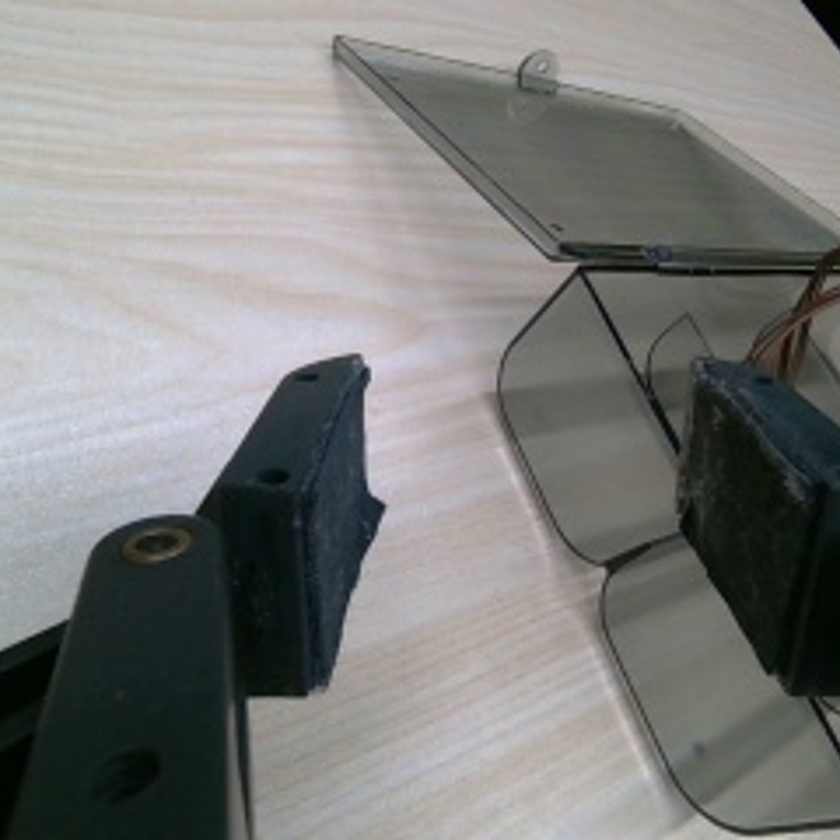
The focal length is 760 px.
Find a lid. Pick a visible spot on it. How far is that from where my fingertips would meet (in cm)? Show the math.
Where the fingertips would meet: at (543, 433), depth ≈ 11.2 cm
Lid: at (593, 155), depth ≈ 29.0 cm
Ahead = object depth - fingertip depth = 29.0 - 11.2 = 17.8 cm
Right of the fingertips ≈ 3.5 cm
Down from the fingertips ≈ -10.3 cm
Distance = √(ahead² + right² + down²) = √(17.8² + 3.5² + (-10.3)²) = 20.9 cm
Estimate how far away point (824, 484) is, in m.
0.077
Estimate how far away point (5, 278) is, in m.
0.148
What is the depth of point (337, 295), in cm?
19.1
